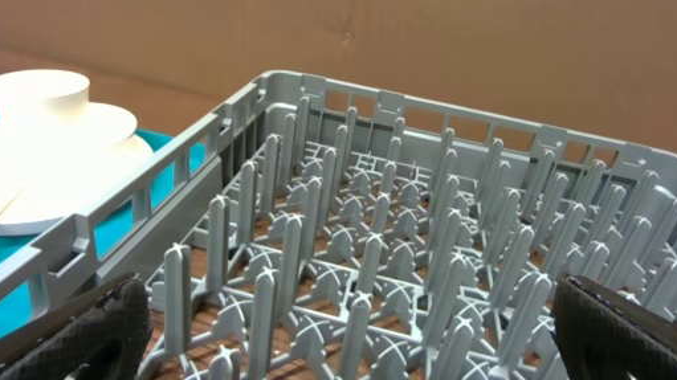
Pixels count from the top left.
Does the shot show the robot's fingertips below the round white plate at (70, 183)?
Yes.
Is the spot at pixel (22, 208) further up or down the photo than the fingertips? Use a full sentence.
The spot at pixel (22, 208) is further up in the photo.
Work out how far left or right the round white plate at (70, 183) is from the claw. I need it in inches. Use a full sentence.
Lining my fingers up with the round white plate at (70, 183) takes a sideways move of 9.6 inches to the left.
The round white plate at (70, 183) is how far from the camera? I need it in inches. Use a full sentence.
Judging by eye, the round white plate at (70, 183) is 14.4 inches from the camera.
